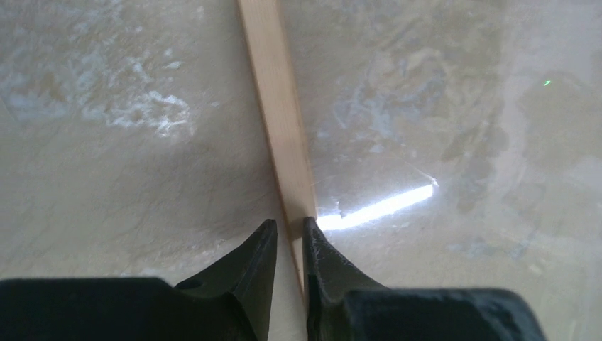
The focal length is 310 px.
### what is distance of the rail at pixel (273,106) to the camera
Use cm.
roughly 15 centimeters

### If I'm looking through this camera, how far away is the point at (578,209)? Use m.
roughly 0.22 meters

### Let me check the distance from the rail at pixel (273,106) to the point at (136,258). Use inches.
roughly 4 inches

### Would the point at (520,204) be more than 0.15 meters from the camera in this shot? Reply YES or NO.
YES

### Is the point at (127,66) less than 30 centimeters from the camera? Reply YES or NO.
YES

